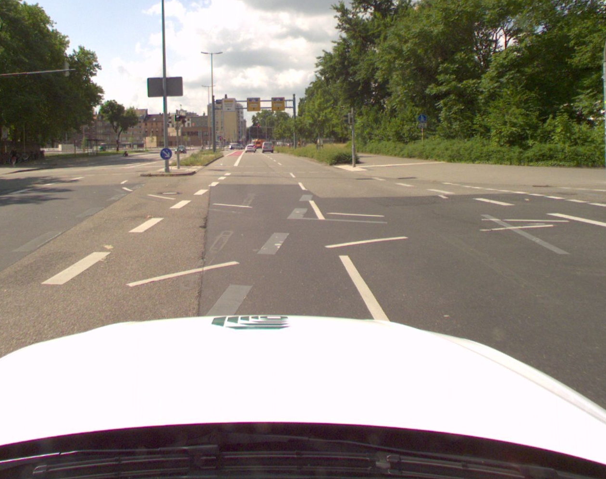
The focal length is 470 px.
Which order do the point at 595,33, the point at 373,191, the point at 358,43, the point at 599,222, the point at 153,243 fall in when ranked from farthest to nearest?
the point at 358,43
the point at 595,33
the point at 373,191
the point at 599,222
the point at 153,243

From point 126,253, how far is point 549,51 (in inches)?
1216

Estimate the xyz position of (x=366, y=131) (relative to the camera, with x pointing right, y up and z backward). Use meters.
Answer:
(6.16, 10.56, -46.24)

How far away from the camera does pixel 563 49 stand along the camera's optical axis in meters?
27.2

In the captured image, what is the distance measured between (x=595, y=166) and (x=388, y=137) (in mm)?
21478

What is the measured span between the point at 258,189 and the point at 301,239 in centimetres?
767

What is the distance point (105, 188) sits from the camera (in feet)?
49.8

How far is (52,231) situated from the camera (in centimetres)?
782

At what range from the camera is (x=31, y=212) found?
10122mm

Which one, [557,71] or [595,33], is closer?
[595,33]

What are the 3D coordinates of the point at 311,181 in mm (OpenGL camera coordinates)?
(252, 2248, -18247)

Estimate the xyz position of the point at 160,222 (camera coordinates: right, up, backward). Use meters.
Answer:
(-2.71, 0.30, -8.61)

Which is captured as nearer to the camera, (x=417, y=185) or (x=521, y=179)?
(x=417, y=185)

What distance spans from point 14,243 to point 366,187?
10929mm

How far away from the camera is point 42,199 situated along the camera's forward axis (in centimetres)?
1273

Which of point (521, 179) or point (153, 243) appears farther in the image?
point (521, 179)

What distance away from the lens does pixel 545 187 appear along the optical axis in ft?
48.8

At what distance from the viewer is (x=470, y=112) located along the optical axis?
28.1m

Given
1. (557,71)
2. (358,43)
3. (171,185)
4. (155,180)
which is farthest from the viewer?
(358,43)

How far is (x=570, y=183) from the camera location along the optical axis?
55.5 feet

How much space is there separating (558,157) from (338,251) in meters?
20.3

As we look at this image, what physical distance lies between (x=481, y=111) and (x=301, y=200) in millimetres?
19882

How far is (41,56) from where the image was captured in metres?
39.5
